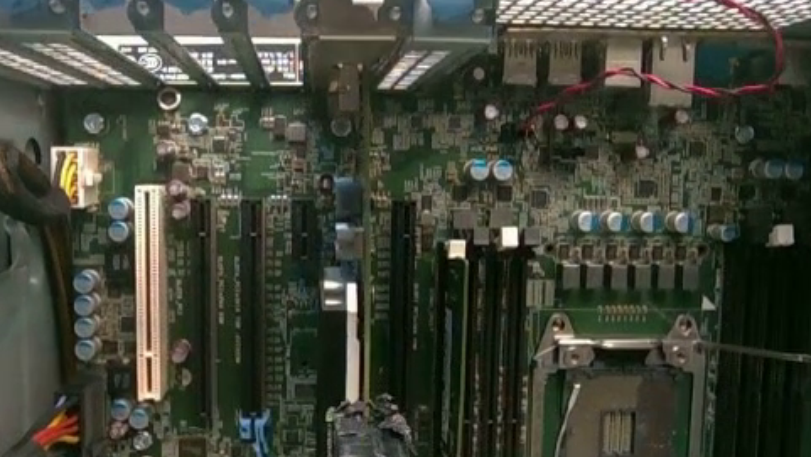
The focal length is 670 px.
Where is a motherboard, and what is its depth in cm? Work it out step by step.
Location: (515, 263)
Edges: (76, 272), (720, 283)
Size in the image = √((720 - 76)² + (283 - 272)²) = 644 px
True size ≈ 27.1 cm
Depth = focal length × true size / size in the image = 670 × 27.1 / 644 = 28.2 cm
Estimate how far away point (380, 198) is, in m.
0.275
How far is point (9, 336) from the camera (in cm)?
23.4
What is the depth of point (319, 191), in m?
0.274
